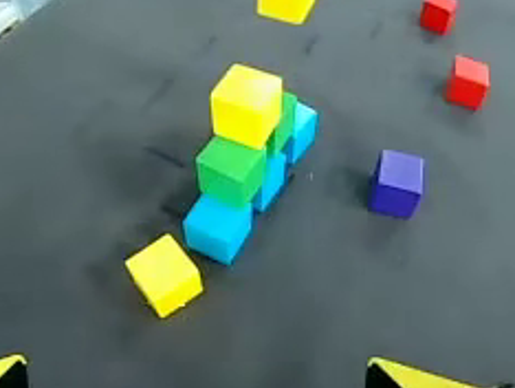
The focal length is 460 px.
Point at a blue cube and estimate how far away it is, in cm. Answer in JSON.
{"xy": [214, 228], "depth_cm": 26.4}
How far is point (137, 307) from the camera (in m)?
0.271
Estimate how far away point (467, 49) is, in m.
0.390
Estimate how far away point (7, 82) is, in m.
0.410
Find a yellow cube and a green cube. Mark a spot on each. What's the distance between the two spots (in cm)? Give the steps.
Yellow cube: at (161, 272), depth ~ 25.3 cm
Green cube: at (229, 168), depth ~ 25.1 cm
Difference in the image plane ~ 6.8 cm
Depth difference = 25.3 - 25.1 = 0.2 cm
Distance = sqrt(difference in the image plane**2 + depth difference**2) = sqrt(6.8**2 + 0.2**2) = 6.8 cm
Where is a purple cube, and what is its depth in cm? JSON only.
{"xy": [397, 186], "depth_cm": 26.9}
